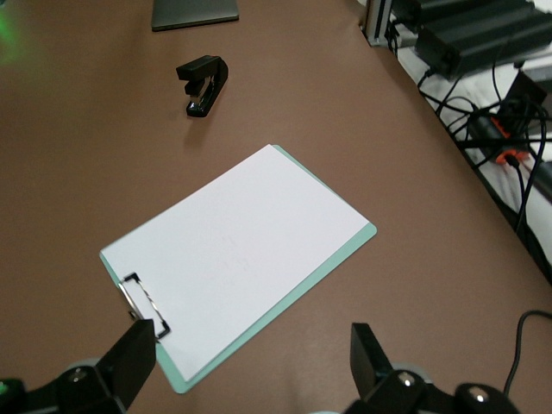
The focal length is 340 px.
Prompt: Work out how far the point at <192, 95> is from the camera's viewpoint. (in metres)
Response: approx. 0.578m

Prompt: Is the gap between the camera and the point at <28, 294> smaller than 0.3m? Reply YES or NO.
Response: NO

Prompt: I wonder if the point at <16, 197> is further away from the camera than the point at <321, 65>. Reply YES or NO.
Response: NO

Prompt: Given the point at <263, 397> and the point at <110, 267>, return the one farther from the camera.
Response: the point at <110, 267>

Prompt: what depth is the point at <53, 138> at
(in metres)
Response: approx. 0.590m

